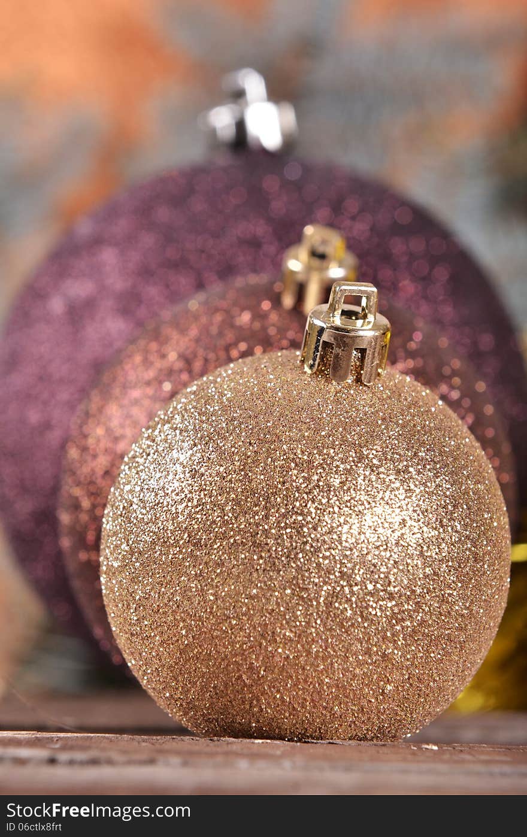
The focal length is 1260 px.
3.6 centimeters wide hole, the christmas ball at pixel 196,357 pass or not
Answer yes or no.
No.
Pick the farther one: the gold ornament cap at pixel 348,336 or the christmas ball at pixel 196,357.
The christmas ball.
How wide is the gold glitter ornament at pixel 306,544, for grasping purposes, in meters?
0.058 meters.
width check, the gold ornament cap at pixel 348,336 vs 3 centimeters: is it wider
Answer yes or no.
No.
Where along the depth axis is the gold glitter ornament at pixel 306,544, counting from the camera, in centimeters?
17.4 centimeters.
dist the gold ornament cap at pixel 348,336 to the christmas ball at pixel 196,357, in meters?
0.043 meters.
